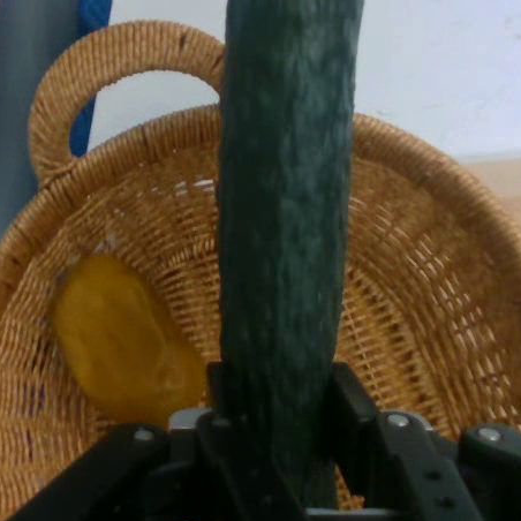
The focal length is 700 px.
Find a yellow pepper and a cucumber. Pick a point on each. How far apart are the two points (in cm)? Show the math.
Yellow pepper: pixel (122, 341), depth ≈ 33.6 cm
Cucumber: pixel (287, 205), depth ≈ 14.6 cm
Gap across the image ≈ 6.6 cm
Depth gap = 33.6 - 14.6 = 19.0 cm
Total distance = √(gap across the image² + depth gap²) = √(6.6² + 19.0²) = 20.1 cm
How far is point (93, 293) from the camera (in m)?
0.34
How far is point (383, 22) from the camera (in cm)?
40.9
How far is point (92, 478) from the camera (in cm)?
11.9
